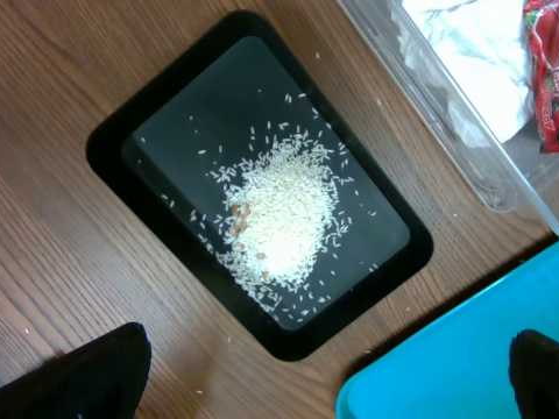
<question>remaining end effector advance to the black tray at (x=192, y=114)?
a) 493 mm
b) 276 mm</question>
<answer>b) 276 mm</answer>
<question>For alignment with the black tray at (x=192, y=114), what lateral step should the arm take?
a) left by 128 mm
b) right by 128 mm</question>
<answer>a) left by 128 mm</answer>
